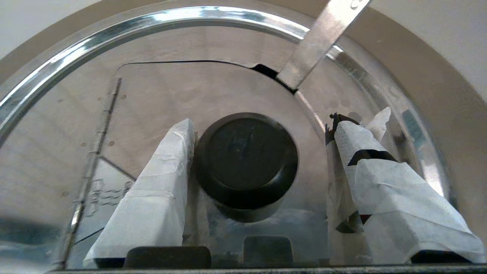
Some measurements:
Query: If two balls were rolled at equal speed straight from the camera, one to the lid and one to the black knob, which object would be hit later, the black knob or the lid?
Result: The lid.
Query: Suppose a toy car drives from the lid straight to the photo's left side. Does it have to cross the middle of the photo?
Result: No.
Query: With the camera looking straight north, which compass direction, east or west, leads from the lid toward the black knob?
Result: East.
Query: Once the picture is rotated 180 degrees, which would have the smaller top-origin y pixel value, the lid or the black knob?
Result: The black knob.
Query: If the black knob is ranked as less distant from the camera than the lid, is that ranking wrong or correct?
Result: Correct.
